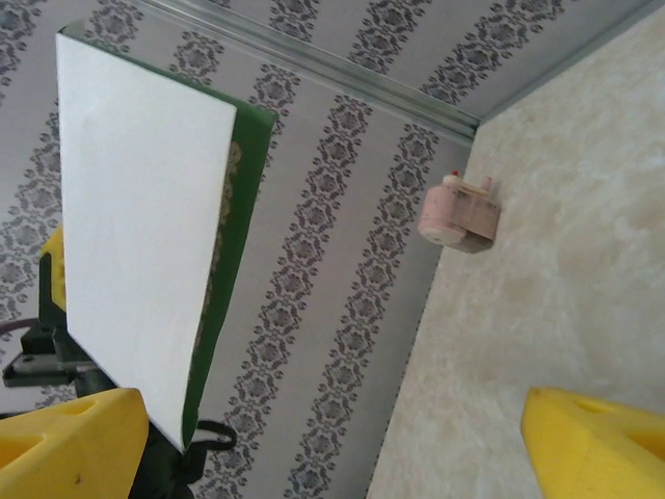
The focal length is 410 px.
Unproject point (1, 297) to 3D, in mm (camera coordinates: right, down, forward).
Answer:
(-492, 65, 600)

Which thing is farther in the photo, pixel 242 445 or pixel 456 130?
pixel 456 130

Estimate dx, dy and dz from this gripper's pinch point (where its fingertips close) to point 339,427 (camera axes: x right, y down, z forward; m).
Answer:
(0.010, 0.256, 0.589)

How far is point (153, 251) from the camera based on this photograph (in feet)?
0.42

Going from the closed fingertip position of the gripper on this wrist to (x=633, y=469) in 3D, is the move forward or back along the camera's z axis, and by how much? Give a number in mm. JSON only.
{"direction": "back", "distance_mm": 31}

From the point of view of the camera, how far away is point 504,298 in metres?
0.45

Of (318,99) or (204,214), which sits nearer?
(204,214)

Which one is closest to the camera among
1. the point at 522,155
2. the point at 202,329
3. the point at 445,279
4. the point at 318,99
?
the point at 202,329

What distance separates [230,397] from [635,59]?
66.6cm

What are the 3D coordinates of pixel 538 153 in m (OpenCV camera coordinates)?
(0.241, -0.118, 0.476)

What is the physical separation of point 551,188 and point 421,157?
331 mm

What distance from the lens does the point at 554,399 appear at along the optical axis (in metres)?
0.08

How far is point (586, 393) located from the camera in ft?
1.00

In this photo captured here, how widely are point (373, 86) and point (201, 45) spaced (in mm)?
296

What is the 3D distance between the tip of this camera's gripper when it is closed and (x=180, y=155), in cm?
7.6

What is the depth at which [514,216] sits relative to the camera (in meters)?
0.48

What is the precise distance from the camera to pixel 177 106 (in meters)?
0.11

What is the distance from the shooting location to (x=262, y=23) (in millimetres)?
661

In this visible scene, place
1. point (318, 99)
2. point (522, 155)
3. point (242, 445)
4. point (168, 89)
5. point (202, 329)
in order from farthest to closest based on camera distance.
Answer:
point (318, 99) → point (242, 445) → point (522, 155) → point (202, 329) → point (168, 89)

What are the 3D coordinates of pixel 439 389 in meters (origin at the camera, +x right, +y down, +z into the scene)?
(0.134, 0.170, 0.513)

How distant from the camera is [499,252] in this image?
485 millimetres

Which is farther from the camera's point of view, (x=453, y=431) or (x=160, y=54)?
(x=160, y=54)

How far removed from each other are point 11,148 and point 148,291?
25.95 inches

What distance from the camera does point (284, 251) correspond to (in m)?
0.68

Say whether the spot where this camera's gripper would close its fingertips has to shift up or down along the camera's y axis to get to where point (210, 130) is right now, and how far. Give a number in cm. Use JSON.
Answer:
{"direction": "up", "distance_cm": 6.6}

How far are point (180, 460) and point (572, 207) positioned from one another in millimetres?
402

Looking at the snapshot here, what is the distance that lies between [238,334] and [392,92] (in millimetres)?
486
